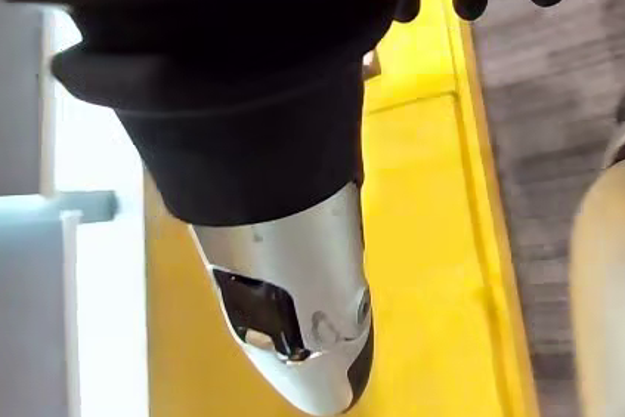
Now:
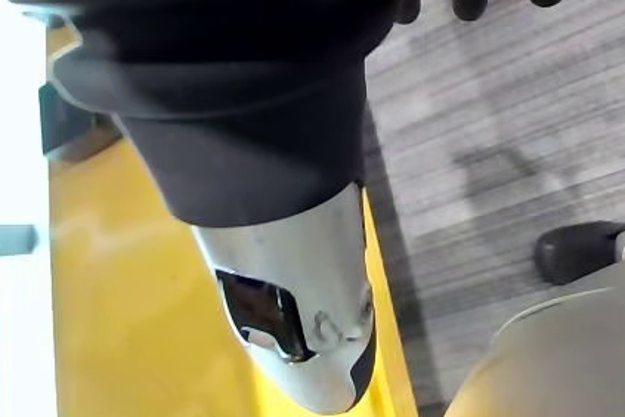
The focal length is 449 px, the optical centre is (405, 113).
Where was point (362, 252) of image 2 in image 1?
on the gripper
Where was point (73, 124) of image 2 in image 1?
hidden
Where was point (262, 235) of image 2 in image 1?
on the gripper
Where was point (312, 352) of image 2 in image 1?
on the gripper
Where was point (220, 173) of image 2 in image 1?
on the gripper
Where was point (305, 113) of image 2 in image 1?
on the gripper
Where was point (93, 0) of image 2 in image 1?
on the gripper
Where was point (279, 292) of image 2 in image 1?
on the gripper
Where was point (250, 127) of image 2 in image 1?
on the gripper
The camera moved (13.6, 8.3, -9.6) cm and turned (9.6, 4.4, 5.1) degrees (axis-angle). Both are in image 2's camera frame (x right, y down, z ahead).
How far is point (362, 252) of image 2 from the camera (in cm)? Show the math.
Same point in image 1: it moves with the camera, so can't triangulate
Depth by eye ≈ 8.1 cm
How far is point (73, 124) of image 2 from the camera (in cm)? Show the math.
Same point in image 1: hidden, so can't triangulate
Depth by eye ≈ 59.5 cm
